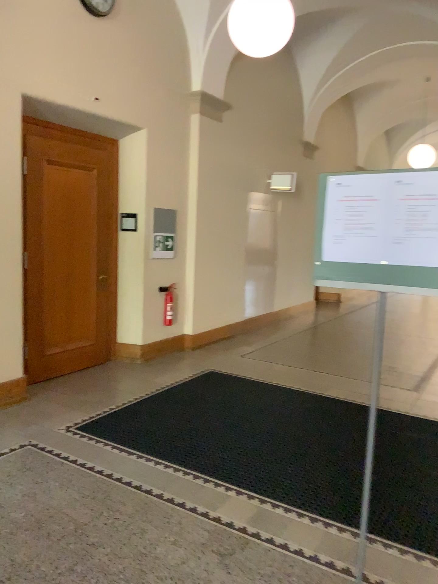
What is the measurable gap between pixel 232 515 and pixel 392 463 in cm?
136

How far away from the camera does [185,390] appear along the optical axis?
480 cm

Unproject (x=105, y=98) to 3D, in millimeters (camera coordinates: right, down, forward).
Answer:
(-1102, -1826, 4746)

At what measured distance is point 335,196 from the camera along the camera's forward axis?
5.52 feet

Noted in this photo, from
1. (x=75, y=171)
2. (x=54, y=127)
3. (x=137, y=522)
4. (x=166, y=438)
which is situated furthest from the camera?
(x=75, y=171)

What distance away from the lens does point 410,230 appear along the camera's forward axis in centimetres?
155

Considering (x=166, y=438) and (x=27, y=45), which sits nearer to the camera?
(x=166, y=438)

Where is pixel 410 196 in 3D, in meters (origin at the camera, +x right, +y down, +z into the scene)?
(0.61, -0.28, 1.54)

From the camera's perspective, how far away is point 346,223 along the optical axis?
1.66 metres

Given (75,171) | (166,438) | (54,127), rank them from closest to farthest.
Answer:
1. (166,438)
2. (54,127)
3. (75,171)

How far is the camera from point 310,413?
434 centimetres

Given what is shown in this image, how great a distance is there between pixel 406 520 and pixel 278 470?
0.85 metres

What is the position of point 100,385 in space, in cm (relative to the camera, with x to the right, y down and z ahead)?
(-117, 100, 486)

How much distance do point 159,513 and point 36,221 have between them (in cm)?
293

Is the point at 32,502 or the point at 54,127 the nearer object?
the point at 32,502

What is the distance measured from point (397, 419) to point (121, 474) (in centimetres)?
252

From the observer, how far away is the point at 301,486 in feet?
10.2

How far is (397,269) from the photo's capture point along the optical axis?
5.19 feet

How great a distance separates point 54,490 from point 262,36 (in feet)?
11.1

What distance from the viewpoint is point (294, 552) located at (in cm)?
247

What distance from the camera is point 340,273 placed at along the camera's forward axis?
168cm

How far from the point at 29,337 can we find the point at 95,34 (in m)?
2.93
